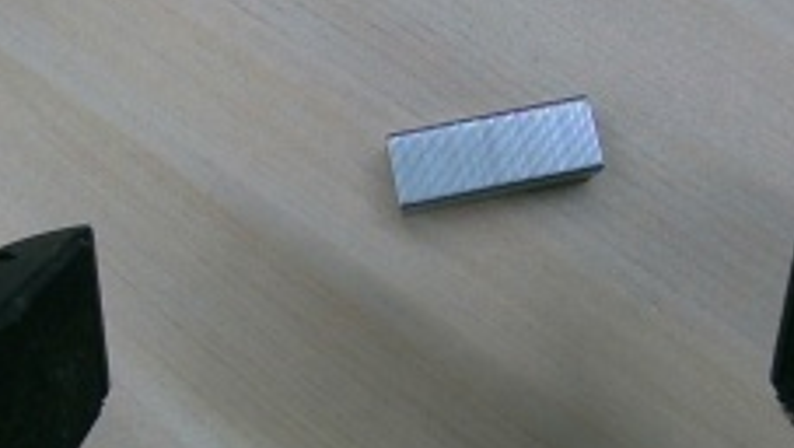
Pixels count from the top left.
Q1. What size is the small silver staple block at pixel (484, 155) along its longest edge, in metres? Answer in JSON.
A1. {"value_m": 0.033}

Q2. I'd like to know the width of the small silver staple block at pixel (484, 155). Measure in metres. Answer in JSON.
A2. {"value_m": 0.013}

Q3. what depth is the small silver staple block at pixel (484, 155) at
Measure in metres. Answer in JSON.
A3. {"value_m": 0.124}

